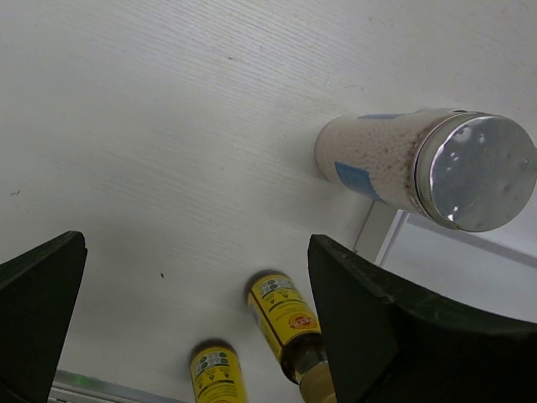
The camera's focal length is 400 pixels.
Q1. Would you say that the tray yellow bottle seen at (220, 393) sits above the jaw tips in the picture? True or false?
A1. False

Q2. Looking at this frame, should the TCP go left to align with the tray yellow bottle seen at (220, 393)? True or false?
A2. False

